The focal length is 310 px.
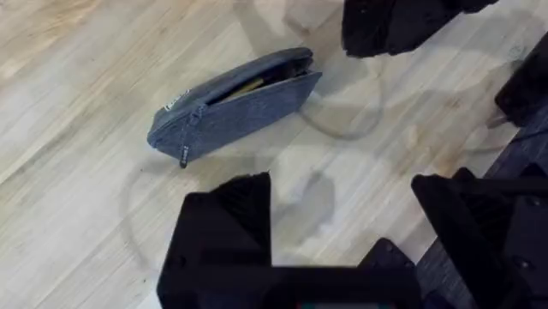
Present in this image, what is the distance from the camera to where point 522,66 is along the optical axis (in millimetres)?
528

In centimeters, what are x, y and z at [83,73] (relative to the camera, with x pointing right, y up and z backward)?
(-24.9, 11.1, -41.2)

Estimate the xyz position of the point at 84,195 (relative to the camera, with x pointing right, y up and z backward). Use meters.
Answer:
(-0.242, -0.048, -0.403)

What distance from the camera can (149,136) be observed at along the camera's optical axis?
36.6 cm

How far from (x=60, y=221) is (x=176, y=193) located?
146 mm

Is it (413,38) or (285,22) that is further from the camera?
(285,22)

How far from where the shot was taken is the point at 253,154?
1.459ft

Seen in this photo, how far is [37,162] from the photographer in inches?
15.58

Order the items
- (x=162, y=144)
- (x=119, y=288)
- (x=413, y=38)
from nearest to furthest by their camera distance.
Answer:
(x=413, y=38)
(x=162, y=144)
(x=119, y=288)

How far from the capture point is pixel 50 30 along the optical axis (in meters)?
0.409

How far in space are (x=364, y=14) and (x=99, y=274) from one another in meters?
0.427

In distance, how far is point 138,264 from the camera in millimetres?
408

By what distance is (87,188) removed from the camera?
15.90 inches

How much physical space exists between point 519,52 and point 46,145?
74.5 centimetres

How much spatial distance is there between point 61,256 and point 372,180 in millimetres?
435

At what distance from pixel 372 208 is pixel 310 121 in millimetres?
161

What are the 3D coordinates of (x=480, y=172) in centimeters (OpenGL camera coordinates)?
(34.1, -2.3, -50.7)

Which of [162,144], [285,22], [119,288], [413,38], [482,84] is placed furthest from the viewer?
[482,84]

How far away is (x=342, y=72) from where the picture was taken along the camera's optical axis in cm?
47.7

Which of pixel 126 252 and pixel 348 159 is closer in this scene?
pixel 126 252

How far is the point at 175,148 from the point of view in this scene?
387 mm

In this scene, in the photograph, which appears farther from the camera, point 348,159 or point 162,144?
point 348,159

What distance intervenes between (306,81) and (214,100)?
12.1 centimetres
